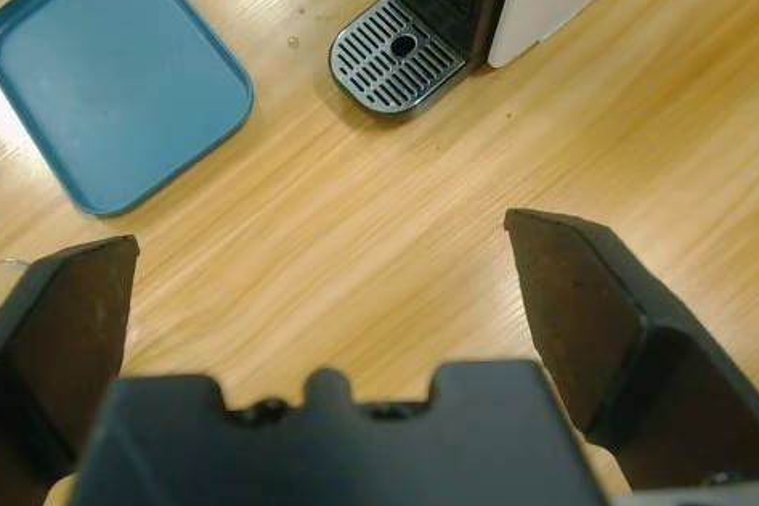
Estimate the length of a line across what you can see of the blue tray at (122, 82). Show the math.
Actual span ≈ 17.2 cm
Edge pixels: (30, 133), (196, 11)
Span in the image = √((196 - 30)² + (133 - 11)²) = 206 px
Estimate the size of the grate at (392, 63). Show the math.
Actual span ≈ 8.2 cm
Edge pixels: (351, 22), (426, 97)
Span in the image = √((426 - 351)² + (97 - 22)²) = 106 px
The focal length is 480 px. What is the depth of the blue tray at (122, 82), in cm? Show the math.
Distance = focal length · actual span / span in the image = 480 · 17.2 / 206 = 40.1 cm
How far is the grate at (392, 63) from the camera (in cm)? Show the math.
Distance = focal length · actual span / span in the image = 480 · 8.2 / 106 = 37.1 cm
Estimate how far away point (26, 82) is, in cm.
41.2
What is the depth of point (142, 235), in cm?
37.1
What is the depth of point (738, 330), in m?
0.300
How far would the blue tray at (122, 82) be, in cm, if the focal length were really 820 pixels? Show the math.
Distance = focal length · actual span / span in the image = 820 · 17.2 / 206 = 68.5 cm
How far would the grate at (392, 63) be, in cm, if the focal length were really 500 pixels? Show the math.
Distance = focal length · actual span / span in the image = 500 · 8.2 / 106 = 38.7 cm
